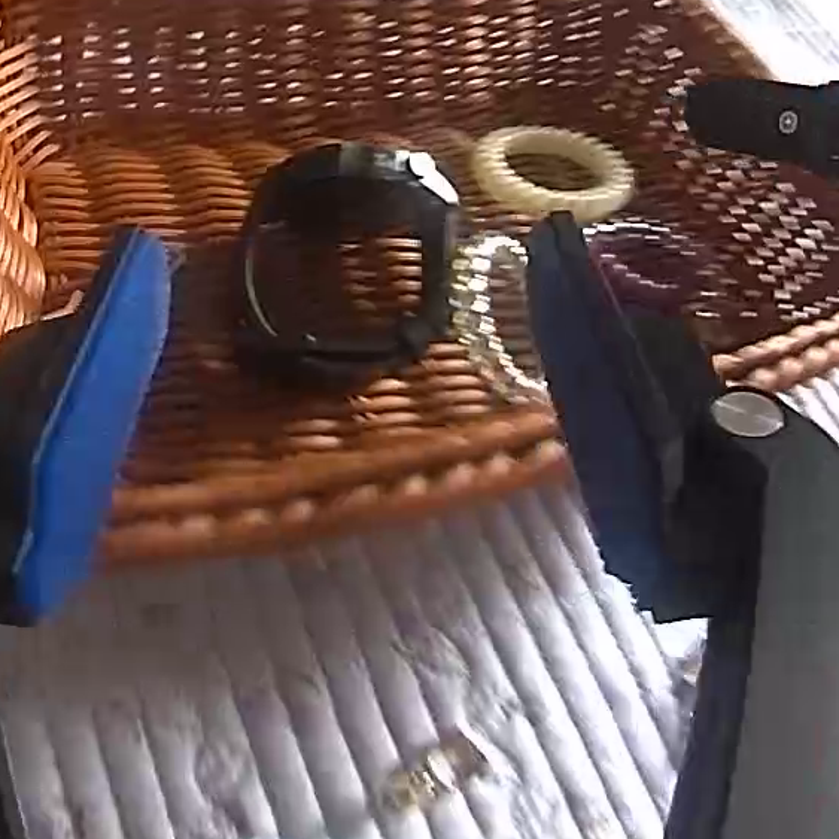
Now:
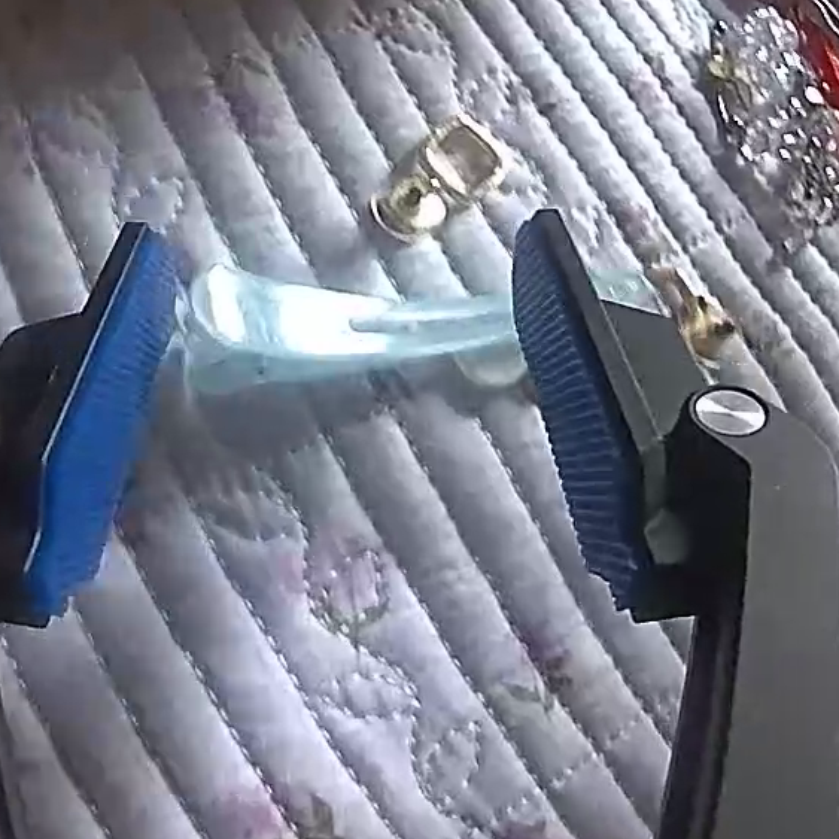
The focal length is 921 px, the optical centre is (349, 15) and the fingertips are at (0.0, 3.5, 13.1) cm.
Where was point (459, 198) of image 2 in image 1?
[446, 789]
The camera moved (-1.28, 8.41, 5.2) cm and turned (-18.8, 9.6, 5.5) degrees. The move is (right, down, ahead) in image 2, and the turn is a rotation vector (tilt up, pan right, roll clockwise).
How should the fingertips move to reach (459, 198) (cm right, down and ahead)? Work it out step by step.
Match in image 1: (446, 789)
Lens distortion: too large to triangulate
Depth ~ 15.3 cm
Right of the camera = (x - centre x) * depth / focal length = (459 - 349) * 15.3 / 921 = 1.8 cm
Down from the camera = (y - centre y) * depth / focal length = (198 - 15) * 15.3 / 921 = 3.0 cm
Offset = (right, down, depth) - fingertips = (1.8, 3.0, 15.3) - (0.0, 3.5, 13.1) = (1.8, -0.5, 2.2) cm
Between the fingers? no
